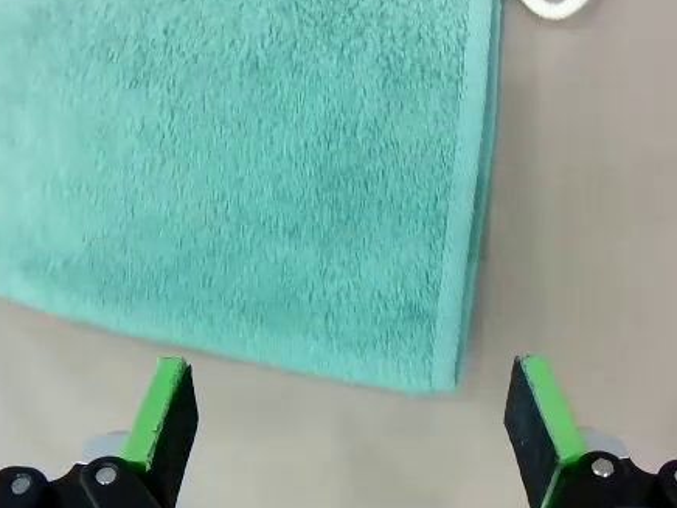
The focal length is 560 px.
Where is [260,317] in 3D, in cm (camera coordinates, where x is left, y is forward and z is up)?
(3.2, 22.8, -2.6)

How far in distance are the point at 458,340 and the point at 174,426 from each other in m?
0.110

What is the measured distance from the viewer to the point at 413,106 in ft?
0.594

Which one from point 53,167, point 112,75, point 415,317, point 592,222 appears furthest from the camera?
point 53,167

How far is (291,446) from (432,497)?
6.8 cm

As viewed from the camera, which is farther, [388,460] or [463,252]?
[388,460]

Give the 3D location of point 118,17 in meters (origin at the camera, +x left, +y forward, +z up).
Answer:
(0.092, 0.209, 0.098)

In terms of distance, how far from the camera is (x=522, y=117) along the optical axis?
17.4 centimetres

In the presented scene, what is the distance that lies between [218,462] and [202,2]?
213 millimetres

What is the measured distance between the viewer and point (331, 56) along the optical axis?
0.186 meters

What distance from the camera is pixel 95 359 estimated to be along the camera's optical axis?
0.275 metres

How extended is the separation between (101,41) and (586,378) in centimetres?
23.8

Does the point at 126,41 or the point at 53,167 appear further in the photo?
the point at 53,167

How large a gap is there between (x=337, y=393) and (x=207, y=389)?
65mm

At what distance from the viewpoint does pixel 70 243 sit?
25.5 cm

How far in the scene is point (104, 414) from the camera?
28.7cm

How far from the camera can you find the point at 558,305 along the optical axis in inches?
7.40

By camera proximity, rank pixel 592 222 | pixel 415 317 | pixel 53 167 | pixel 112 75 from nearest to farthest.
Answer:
pixel 592 222
pixel 415 317
pixel 112 75
pixel 53 167

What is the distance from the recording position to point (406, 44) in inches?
6.95

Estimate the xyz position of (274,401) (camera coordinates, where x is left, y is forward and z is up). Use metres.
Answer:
(0.028, 0.242, -0.065)

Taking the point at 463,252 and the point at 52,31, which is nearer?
the point at 463,252

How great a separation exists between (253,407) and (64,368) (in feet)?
0.402

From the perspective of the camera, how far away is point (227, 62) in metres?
0.199
